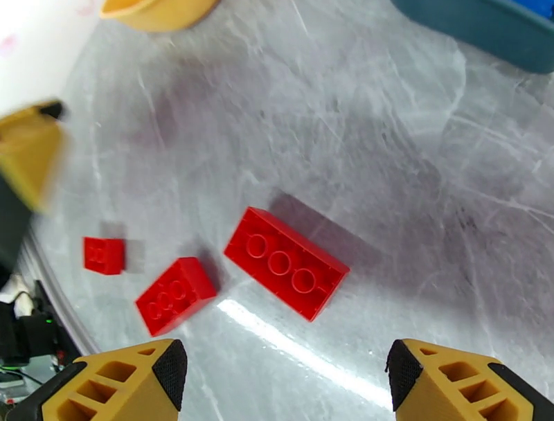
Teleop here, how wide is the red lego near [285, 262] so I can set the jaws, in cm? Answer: 3.3
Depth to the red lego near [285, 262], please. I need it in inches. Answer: 6.1
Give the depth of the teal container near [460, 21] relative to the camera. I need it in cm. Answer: 11.2
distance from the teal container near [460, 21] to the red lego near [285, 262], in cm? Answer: 17.3
